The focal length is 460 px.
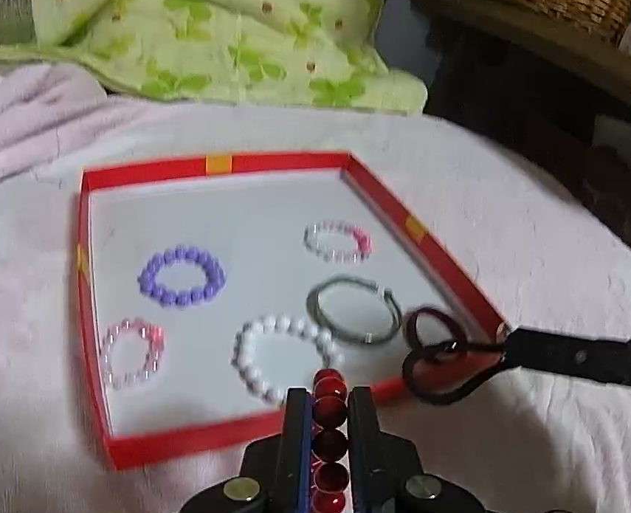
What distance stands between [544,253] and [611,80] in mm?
336

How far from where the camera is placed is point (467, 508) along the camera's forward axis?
0.062 metres

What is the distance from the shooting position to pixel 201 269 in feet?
1.043

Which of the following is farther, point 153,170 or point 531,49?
point 531,49

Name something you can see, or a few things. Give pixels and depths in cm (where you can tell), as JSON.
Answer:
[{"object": "purple bead bracelet", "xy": [181, 278]}, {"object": "red bead bracelet", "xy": [328, 446]}, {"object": "white bead bracelet", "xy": [288, 356]}, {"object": "metal bangle", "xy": [354, 310]}, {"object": "red-rimmed tray", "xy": [212, 164], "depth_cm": 40.7}]

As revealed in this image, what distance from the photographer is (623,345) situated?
0.464ft

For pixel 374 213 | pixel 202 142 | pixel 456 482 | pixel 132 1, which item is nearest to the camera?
pixel 456 482

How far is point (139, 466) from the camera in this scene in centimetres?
19.8

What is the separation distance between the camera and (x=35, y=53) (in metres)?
0.522

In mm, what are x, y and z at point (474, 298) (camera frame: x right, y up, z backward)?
(119, -30, -322)

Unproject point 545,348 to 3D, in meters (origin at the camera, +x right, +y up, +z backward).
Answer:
(0.103, -0.040, -0.181)

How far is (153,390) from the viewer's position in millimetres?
233

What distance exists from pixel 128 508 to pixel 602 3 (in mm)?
947

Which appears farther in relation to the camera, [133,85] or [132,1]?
[132,1]

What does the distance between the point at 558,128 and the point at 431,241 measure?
73.9 centimetres

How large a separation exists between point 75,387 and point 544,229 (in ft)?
1.696

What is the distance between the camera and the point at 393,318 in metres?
0.313

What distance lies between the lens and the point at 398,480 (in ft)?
0.240
